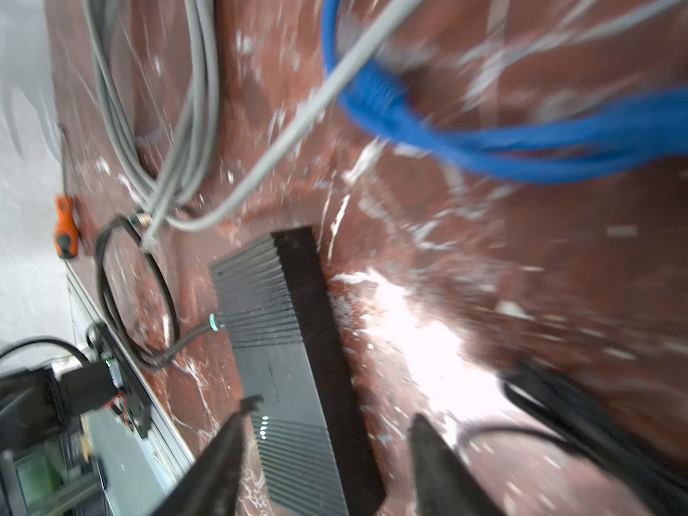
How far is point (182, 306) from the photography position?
10.35 inches

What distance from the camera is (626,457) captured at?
91 millimetres

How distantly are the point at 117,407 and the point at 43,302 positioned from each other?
0.317 meters

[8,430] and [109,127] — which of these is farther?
[8,430]

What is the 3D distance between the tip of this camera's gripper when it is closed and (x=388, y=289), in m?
0.061

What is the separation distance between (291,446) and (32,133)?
25.93 inches

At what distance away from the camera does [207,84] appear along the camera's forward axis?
0.173 meters

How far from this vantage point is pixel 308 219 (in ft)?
0.509

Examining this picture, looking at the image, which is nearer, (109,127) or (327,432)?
(327,432)

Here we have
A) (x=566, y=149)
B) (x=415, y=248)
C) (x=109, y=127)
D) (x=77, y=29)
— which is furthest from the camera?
(x=77, y=29)

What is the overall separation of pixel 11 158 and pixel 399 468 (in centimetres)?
70.9

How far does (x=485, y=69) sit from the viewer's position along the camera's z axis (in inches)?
3.92

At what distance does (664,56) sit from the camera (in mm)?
78

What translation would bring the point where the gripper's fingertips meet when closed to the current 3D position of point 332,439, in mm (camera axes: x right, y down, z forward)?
(2, 28, 42)

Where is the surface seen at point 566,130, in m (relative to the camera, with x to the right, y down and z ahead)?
(0.057, -0.031, 0.079)

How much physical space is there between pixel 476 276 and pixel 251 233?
0.134m

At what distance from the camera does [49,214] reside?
1.684 feet

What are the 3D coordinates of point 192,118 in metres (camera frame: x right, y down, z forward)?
(-0.097, -0.083, 0.180)

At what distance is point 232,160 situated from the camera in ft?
0.609

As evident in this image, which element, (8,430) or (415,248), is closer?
(415,248)

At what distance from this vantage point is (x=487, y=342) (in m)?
0.113

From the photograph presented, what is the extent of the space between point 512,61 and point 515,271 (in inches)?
2.48

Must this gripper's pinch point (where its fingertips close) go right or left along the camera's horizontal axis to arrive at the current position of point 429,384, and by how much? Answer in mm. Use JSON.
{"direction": "right", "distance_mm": 45}

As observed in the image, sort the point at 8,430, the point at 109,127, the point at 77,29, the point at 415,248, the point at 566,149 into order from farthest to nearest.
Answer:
1. the point at 77,29
2. the point at 8,430
3. the point at 109,127
4. the point at 415,248
5. the point at 566,149

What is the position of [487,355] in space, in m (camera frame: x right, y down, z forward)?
(0.053, 0.034, 0.113)

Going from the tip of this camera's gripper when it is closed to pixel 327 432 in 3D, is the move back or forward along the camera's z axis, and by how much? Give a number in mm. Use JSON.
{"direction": "forward", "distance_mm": 41}

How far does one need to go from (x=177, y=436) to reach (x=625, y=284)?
406 millimetres
